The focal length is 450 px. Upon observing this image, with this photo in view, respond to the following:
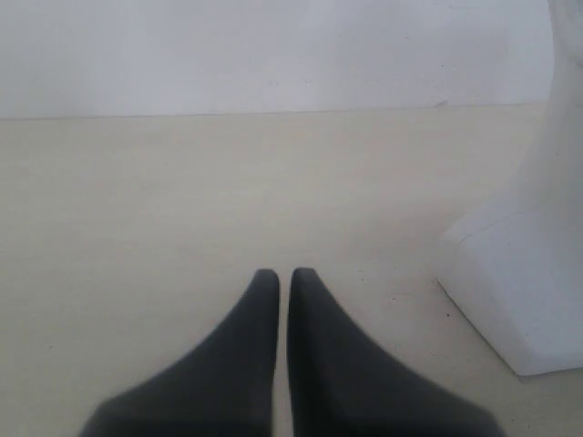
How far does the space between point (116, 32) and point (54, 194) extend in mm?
240

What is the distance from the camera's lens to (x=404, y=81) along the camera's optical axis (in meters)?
0.664

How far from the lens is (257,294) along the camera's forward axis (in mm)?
100

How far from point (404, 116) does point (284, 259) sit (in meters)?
0.378

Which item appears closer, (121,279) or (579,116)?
(579,116)

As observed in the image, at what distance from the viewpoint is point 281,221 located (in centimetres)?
41.1

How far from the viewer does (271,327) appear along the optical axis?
0.087 m

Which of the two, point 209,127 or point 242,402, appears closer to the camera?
point 242,402

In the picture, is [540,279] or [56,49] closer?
[540,279]

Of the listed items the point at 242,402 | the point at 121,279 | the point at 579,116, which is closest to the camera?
the point at 242,402

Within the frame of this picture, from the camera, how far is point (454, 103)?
2.280 feet

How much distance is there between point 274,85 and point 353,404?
613 millimetres

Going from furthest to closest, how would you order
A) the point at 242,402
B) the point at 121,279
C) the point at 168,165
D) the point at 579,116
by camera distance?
the point at 168,165
the point at 121,279
the point at 579,116
the point at 242,402

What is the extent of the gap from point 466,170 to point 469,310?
242 mm

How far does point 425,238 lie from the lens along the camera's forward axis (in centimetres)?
39.1

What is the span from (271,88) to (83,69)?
250 mm

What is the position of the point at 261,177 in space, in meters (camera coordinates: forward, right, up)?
(0.488, -0.030, 0.023)

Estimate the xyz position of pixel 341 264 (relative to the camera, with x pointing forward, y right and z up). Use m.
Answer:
(0.358, 0.041, -0.053)

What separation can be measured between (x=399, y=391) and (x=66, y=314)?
0.307 m

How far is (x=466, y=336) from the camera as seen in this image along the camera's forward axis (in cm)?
29.4

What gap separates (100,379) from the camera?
0.267m

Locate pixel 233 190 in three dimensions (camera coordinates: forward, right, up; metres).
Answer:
(0.462, -0.057, 0.007)

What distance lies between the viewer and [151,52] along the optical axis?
1.945 feet
